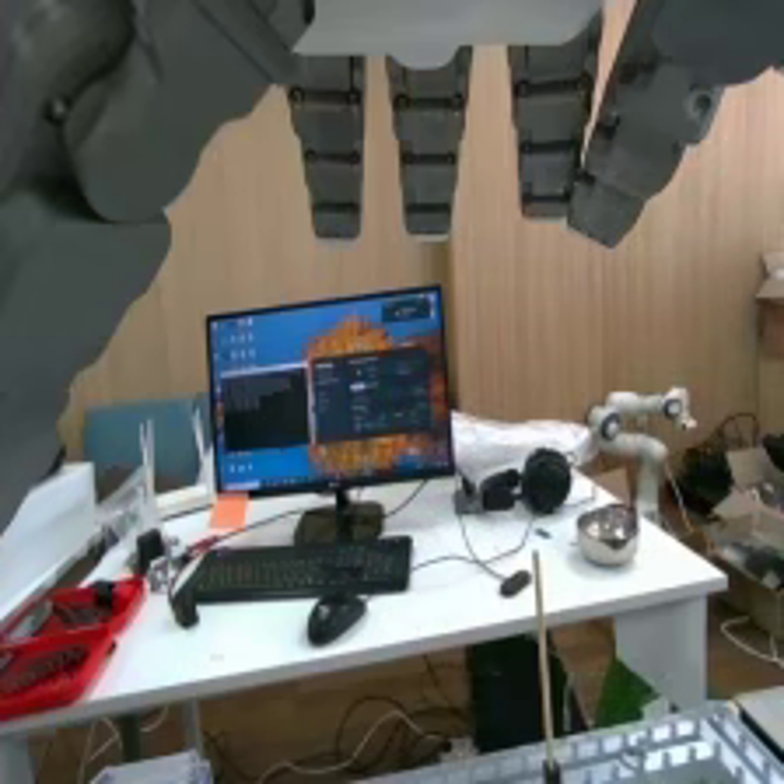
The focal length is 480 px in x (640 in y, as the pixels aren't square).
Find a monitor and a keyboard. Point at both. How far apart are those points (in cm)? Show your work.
Monitor: pixel (337, 397), depth ~ 109.2 cm
Keyboard: pixel (379, 565), depth ~ 91.7 cm
Difference across the image ~ 26.1 cm
Depth difference = 109.2 - 91.7 = 17.5 cm
Distance = sqrt(difference across the image**2 + depth difference**2) = sqrt(26.1**2 + 17.5**2) = 31.4 cm
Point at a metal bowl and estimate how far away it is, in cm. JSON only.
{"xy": [607, 533], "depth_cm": 85.9}
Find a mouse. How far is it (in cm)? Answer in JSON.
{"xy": [334, 617], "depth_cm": 75.8}
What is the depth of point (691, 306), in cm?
293.6
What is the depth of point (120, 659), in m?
0.77
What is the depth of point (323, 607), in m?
0.77
